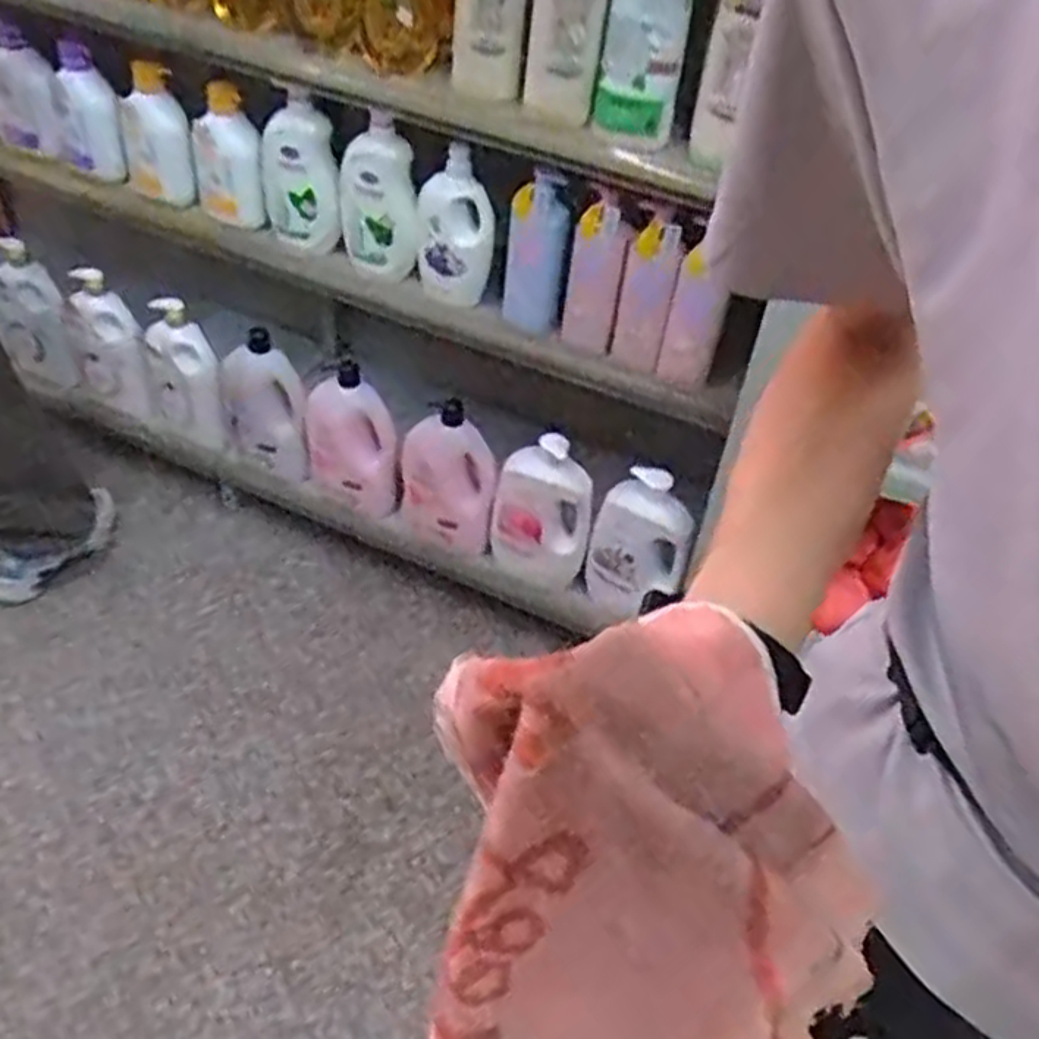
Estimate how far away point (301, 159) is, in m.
1.414
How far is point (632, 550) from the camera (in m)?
1.480
